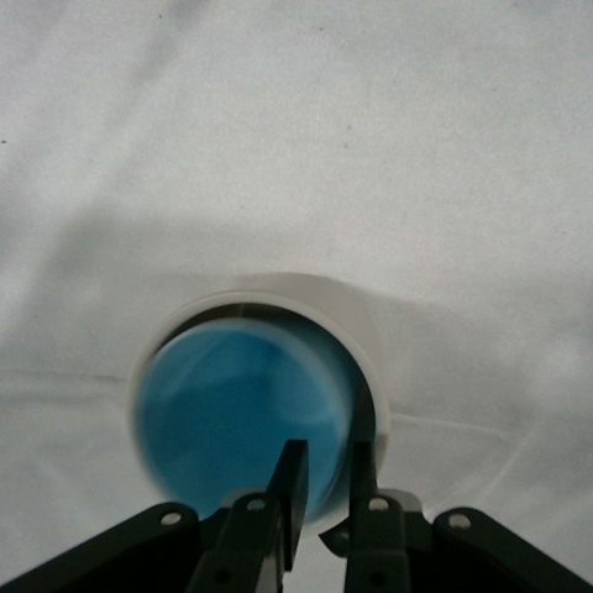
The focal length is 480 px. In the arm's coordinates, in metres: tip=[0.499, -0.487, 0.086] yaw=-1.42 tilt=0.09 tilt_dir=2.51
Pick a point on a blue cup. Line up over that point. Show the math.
Blue cup: at (237, 419)
Spot straight below the gripper: (328, 482)
Offset right in the image ≈ -0.034 m
Offset up in the image ≈ 0.018 m
Image right, in the arm's axes = (cos(yaw), sin(yaw)) = (cos(-1.42), sin(-1.42)) = (0.150, -0.989)
Image up, in the arm's axes = (-sin(yaw), cos(yaw)) = (0.989, 0.150)
Move = offset right * image right + offset up * image up = -0.034 * (0.150, -0.989) + 0.018 * (0.989, 0.150) = (0.013, 0.036) m
Target = tip + move = (0.499, -0.487) + (0.013, 0.036) = (0.512, -0.451) m
Distance to move = sqrt(0.013^2 + 0.036^2) = 0.038 m
Already lined up (within 0.02 m)? 0.038 >= 0.02, so no
